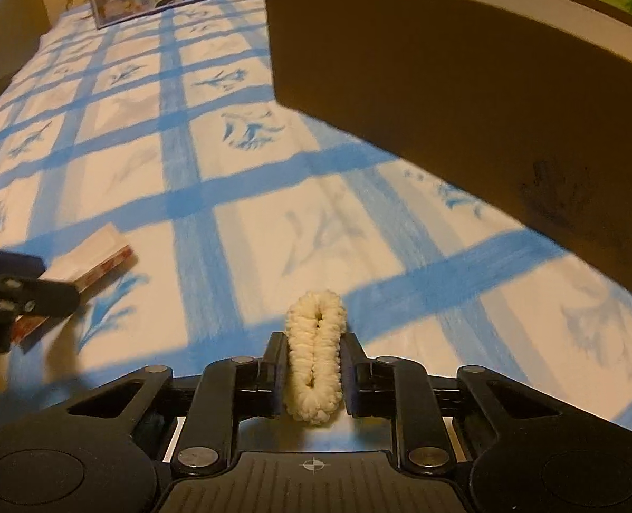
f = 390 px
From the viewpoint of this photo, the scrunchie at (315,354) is 0.134 m away.
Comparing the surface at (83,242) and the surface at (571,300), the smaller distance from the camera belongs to the surface at (571,300).
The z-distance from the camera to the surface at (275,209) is 0.230 m.
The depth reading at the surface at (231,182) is 0.248 m.
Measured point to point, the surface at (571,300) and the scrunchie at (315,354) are 0.142 m apart.
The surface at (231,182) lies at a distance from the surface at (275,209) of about 0.041 m.
